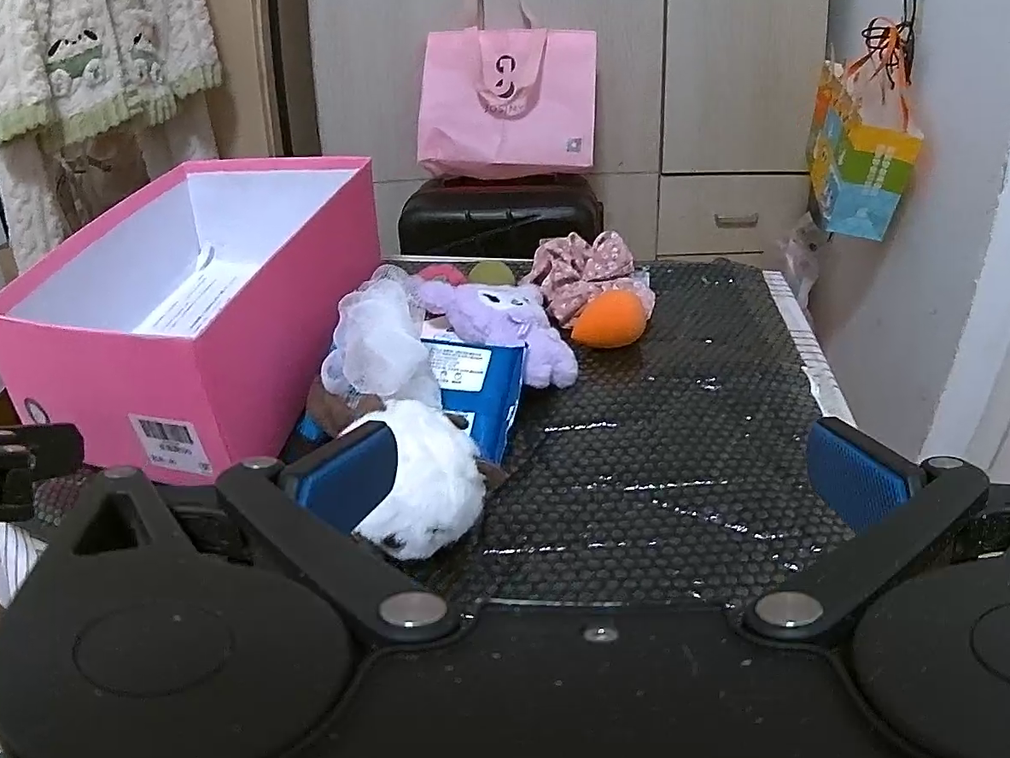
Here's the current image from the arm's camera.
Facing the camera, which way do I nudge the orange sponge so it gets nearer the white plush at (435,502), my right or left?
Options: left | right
right
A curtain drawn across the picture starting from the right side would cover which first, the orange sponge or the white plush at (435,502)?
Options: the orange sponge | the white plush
the orange sponge
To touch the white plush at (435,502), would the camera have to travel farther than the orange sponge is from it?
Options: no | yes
no
